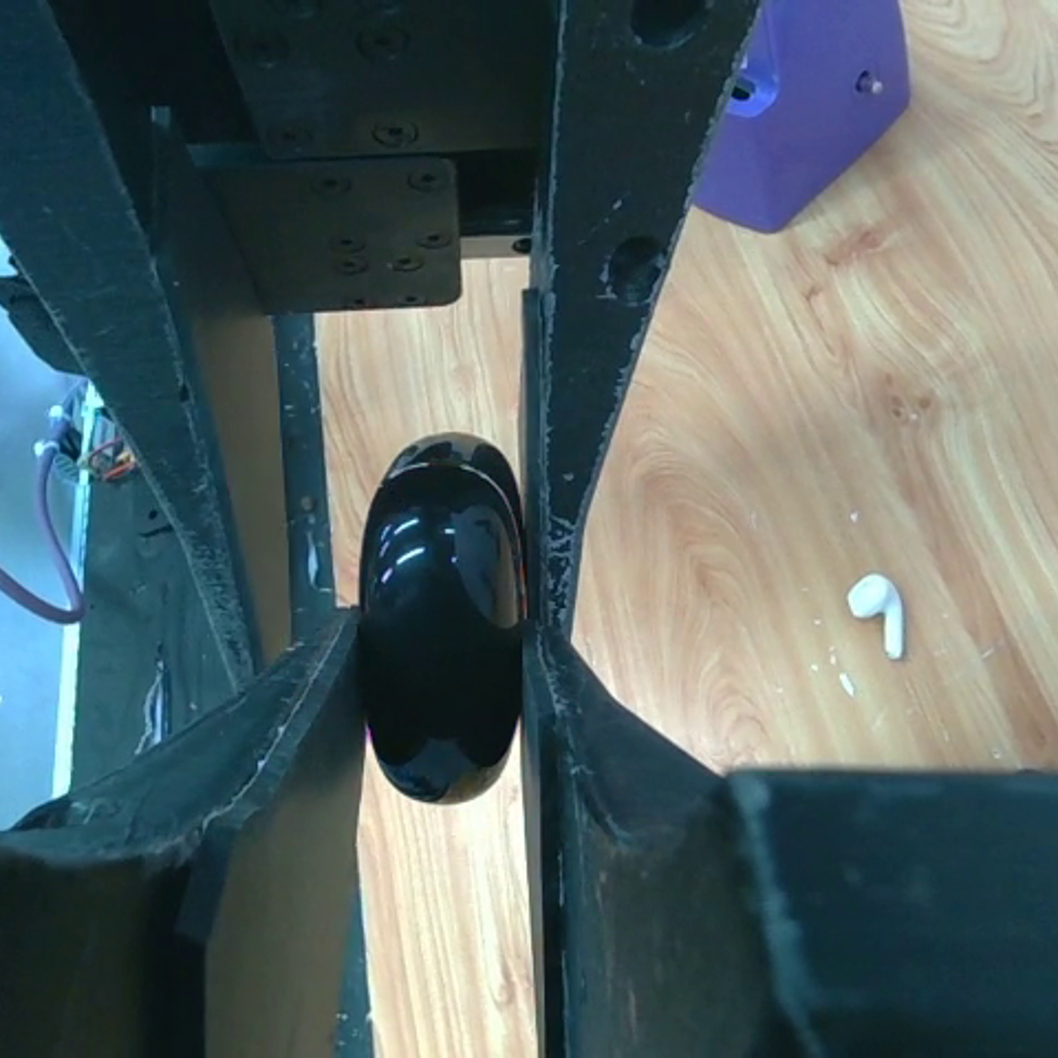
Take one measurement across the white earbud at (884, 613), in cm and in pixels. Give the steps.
Physical size ≈ 2.6 cm
Edges: (857, 581), (903, 635)
Size in the image = √((903 − 857)² + (635 − 581)²) = 71 px
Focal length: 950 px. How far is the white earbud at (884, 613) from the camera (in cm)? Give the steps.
Depth = focal length × physical size ÷ size in the image = 950 × 2.6 ÷ 71 = 34.8 cm
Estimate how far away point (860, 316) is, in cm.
42.3
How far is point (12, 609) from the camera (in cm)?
54.4
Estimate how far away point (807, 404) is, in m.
0.414
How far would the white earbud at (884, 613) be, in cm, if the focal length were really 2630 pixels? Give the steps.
Depth = focal length × physical size ÷ size in the image = 2630 × 2.6 ÷ 71 = 96.3 cm
